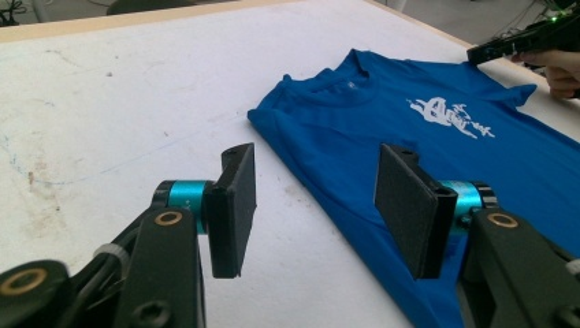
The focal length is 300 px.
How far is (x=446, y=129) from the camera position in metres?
0.310

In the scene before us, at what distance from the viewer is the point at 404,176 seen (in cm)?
9.1

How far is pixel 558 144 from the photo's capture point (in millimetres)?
329

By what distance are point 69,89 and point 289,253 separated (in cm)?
23.3

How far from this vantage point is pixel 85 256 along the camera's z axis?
0.159 m

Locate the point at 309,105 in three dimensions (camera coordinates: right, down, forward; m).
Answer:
(0.019, -0.057, 0.290)

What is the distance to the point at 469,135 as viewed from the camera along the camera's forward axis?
0.310 m

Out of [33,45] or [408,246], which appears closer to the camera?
[408,246]

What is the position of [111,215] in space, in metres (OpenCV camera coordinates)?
(-0.108, 0.031, 0.178)

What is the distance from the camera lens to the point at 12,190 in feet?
0.584

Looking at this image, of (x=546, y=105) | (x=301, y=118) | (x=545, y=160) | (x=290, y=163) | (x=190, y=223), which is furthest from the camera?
(x=546, y=105)

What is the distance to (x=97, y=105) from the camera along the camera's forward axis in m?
0.244

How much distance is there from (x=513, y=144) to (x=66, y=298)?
15.10 inches

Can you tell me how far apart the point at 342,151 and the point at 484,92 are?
0.857 feet

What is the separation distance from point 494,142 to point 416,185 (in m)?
0.288

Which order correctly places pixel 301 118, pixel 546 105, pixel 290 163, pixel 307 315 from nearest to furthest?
1. pixel 307 315
2. pixel 290 163
3. pixel 301 118
4. pixel 546 105

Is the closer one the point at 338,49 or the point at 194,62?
the point at 194,62

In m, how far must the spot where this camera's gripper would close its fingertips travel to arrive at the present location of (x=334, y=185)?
0.111

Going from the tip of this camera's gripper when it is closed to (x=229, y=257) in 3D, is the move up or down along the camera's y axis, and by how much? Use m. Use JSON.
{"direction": "down", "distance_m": 0.018}

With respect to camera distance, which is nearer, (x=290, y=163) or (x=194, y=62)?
(x=290, y=163)

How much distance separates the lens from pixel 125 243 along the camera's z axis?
6.9cm

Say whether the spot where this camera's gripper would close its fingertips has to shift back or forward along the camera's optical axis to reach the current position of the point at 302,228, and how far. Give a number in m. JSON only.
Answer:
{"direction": "forward", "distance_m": 0.083}

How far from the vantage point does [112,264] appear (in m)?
0.064

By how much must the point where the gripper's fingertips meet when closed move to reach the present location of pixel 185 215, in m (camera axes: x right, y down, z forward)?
(-0.035, 0.005, -0.042)

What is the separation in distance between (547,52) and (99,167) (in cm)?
51.7

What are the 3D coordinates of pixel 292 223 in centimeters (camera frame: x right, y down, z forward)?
(0.1, 4.0, 19.8)

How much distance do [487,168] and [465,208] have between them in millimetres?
243
